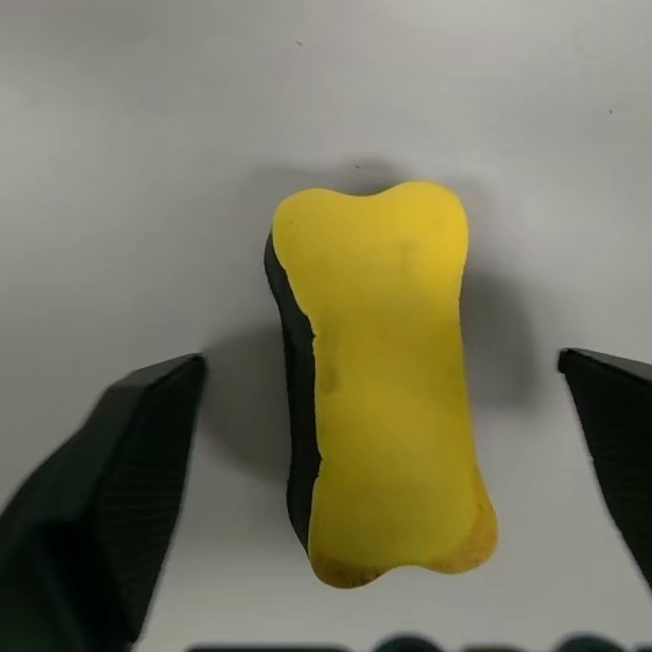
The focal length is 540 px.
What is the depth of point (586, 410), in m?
0.091
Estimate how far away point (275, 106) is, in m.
0.104
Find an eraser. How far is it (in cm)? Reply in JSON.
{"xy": [386, 394], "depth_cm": 9.0}
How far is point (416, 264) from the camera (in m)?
0.092
